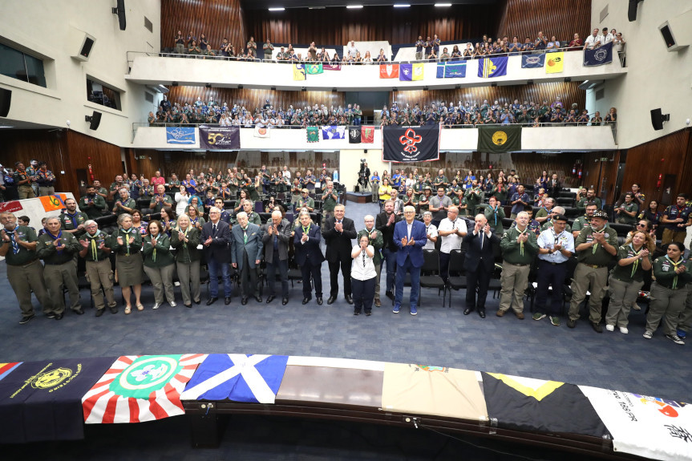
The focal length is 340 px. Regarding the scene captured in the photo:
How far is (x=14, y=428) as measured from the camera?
2.81 m

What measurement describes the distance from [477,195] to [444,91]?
13.0 meters

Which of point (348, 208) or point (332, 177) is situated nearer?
point (348, 208)

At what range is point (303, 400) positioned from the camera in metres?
2.90

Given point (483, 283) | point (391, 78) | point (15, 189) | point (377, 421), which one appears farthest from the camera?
point (391, 78)

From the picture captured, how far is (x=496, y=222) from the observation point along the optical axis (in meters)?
7.28

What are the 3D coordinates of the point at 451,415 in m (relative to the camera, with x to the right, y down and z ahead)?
(0.86, 1.52, 2.75)

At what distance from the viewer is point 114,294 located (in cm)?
664

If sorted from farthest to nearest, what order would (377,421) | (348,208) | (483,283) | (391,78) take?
(391,78) → (348,208) → (483,283) → (377,421)

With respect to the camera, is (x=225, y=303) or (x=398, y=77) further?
(x=398, y=77)

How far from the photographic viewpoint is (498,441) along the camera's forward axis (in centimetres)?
306

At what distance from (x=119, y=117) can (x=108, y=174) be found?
3038mm

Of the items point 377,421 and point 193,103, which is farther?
point 193,103

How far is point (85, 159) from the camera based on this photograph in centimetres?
1377

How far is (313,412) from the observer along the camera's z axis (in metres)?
2.93

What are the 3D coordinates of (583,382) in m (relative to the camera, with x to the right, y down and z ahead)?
(2.90, 1.85, 4.10)

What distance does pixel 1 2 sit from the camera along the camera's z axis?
32.7 feet

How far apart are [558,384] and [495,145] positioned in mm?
15985

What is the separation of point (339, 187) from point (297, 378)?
529 inches

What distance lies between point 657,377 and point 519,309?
1872 millimetres

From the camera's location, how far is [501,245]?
5559mm

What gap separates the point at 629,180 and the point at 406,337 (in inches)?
569

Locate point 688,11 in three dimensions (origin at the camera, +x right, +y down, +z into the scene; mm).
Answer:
(10446, -6679, 10234)
